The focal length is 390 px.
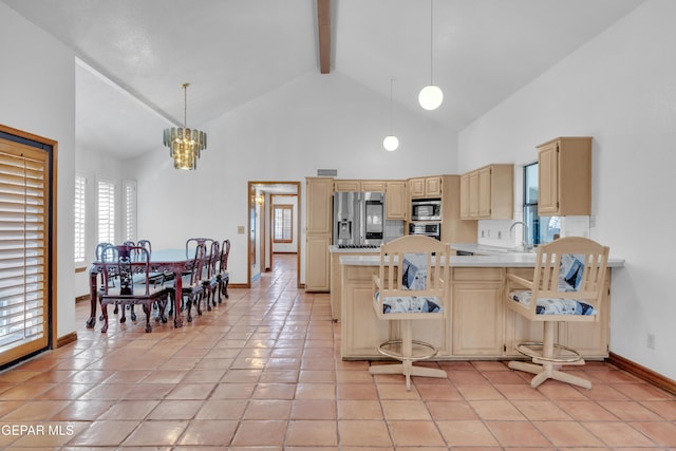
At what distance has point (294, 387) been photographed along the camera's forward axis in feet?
9.00

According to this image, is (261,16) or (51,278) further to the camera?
(261,16)

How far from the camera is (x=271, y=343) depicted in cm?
376

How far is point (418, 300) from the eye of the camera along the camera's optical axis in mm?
2730

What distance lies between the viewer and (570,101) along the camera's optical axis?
12.4 ft

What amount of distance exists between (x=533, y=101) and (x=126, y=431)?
480 centimetres

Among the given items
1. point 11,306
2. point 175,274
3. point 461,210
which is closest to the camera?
point 11,306

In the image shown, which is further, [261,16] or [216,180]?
[216,180]

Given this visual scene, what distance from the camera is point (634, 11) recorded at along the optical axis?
9.86 ft

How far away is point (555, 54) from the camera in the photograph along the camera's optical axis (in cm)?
388

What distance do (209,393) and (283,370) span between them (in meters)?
0.62

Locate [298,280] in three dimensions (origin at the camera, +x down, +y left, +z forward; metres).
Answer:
(1.00, 0.72, 7.16)

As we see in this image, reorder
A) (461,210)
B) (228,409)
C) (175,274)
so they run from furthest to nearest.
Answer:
(461,210), (175,274), (228,409)

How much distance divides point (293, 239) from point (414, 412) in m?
12.8

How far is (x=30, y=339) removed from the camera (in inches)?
128

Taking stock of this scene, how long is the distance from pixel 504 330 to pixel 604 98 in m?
2.12

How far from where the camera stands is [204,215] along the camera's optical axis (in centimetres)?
716

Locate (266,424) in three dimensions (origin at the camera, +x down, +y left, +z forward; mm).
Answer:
(1123, 403, 2232)

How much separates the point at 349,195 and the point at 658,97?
4.39 metres

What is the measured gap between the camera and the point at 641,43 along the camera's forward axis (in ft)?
9.62

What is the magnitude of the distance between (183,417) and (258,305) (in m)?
3.24

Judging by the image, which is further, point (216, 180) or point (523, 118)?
point (216, 180)

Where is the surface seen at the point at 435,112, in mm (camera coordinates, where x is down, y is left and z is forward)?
(-1933, -1671, 6750)
